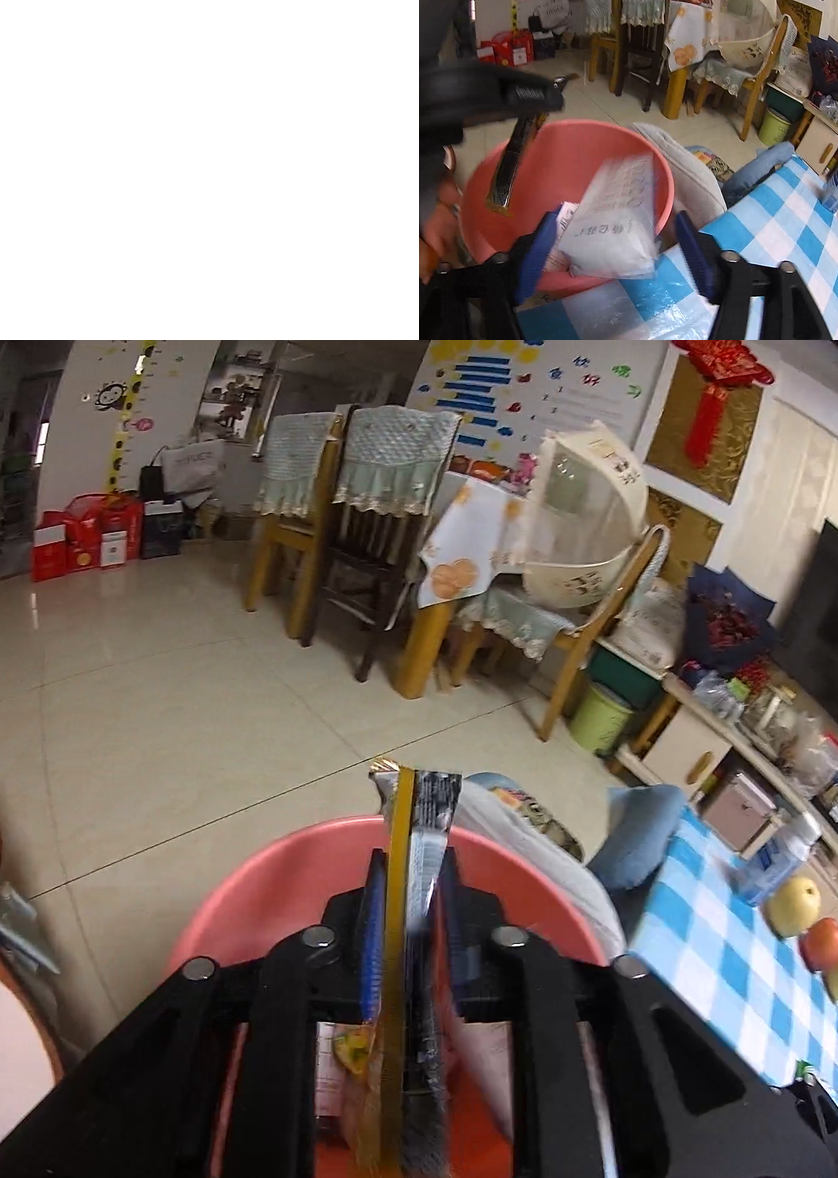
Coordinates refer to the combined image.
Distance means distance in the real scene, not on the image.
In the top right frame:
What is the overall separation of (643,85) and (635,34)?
0.612m

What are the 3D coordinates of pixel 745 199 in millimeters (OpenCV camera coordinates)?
(171, 44, 273)

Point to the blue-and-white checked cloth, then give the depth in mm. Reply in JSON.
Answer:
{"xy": [770, 243], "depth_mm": 217}

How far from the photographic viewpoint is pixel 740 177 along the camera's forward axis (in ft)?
1.117

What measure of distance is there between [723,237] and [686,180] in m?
0.100

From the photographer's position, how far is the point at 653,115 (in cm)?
139.9

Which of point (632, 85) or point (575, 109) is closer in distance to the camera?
point (575, 109)

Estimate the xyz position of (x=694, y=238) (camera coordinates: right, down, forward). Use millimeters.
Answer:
(29, 30, 87)

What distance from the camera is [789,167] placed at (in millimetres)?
349

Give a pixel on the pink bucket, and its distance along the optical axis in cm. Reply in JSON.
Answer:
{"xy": [582, 147], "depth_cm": 28.8}

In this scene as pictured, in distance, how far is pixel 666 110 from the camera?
1.369 metres

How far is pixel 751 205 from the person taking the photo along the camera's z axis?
0.862ft

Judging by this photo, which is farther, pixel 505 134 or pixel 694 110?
pixel 694 110

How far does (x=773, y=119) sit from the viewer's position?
117.7cm

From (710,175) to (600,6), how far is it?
152.5 centimetres

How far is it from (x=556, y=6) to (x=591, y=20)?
5.027 feet

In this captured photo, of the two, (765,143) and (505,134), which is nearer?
(505,134)

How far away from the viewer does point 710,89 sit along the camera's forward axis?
149.9cm

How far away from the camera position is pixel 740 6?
1.023m
